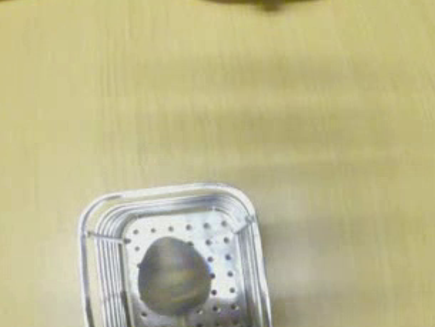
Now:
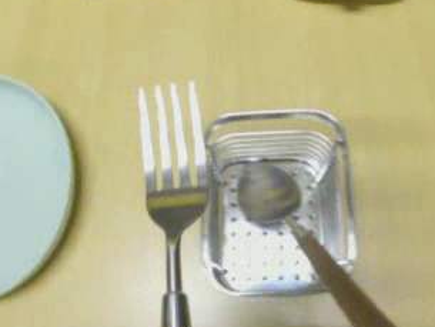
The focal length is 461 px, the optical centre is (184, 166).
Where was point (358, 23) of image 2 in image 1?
[278, 25]
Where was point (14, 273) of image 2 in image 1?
out of view
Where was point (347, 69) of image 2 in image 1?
[263, 82]
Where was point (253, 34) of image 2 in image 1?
[150, 46]
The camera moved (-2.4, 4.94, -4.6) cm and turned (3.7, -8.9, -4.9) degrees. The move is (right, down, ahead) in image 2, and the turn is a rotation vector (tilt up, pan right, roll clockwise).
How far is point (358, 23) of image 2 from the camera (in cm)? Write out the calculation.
In image 1: (278, 25)
Lens distortion: too large to triangulate
Estimated depth ≈ 35.6 cm
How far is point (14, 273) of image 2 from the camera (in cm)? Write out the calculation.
In image 1: out of view, so can't triangulate
Estimated depth ≈ 31.7 cm
